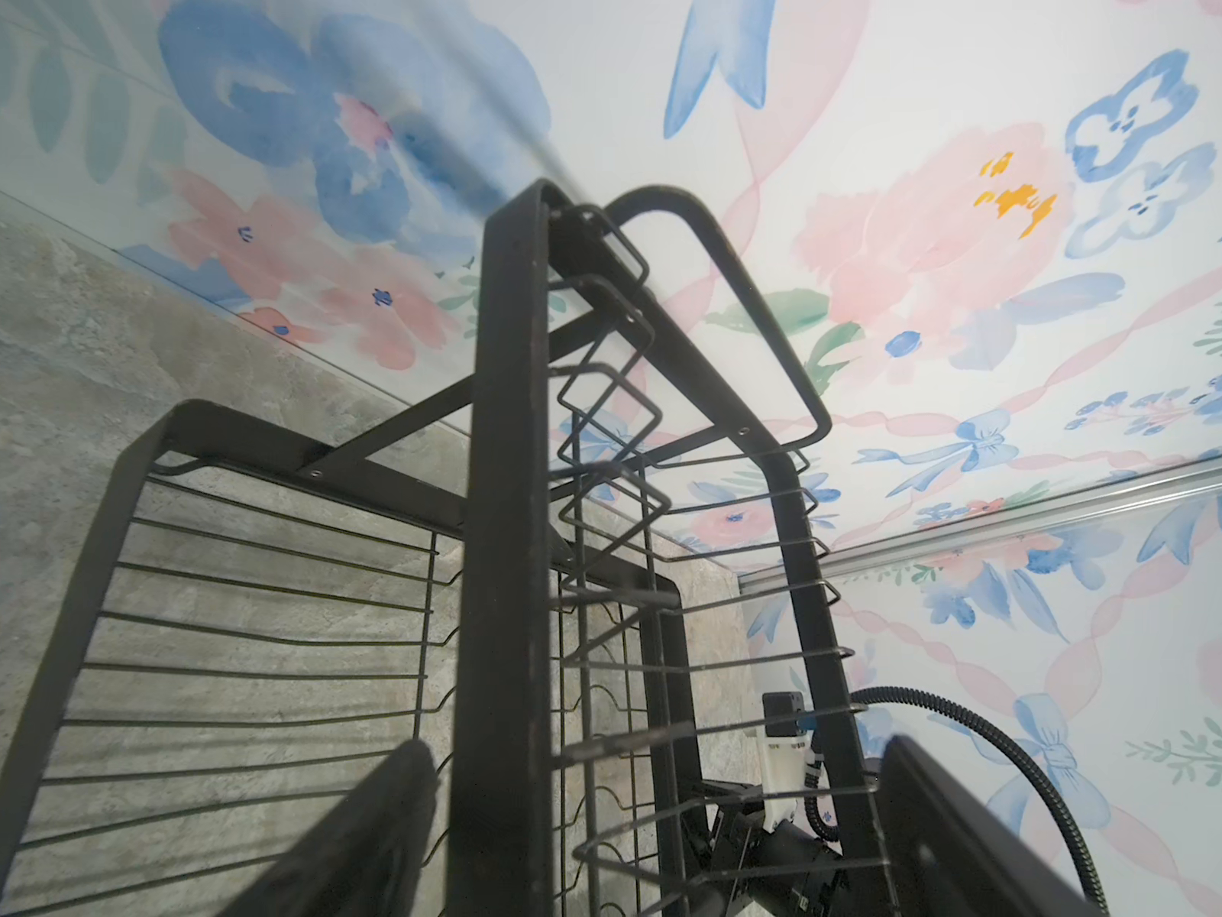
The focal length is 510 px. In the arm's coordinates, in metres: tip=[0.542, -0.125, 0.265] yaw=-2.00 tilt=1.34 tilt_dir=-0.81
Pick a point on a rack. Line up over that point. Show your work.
Rack: at (341, 682)
Spot straight below the gripper: (108, 841)
Offset right in the image: about 0.067 m
Offset up in the image: about 0.072 m
Image right, in the arm's axes = (cos(yaw), sin(yaw)) = (cos(-2.00), sin(-2.00)) = (-0.416, -0.909)
Image up, in the arm's axes = (-sin(yaw), cos(yaw)) = (0.909, -0.416)
Move = offset right * image right + offset up * image up = 0.067 * (-0.416, -0.909) + 0.072 * (0.909, -0.416) = (0.038, -0.091) m
Goal = tip + move = (0.542, -0.125) + (0.038, -0.091) = (0.580, -0.216) m
Distance to move = sqrt(0.038^2 + (-0.091)^2) = 0.099 m
Lined up before moving (within 0.02 m)? 0.099 >= 0.02, so no
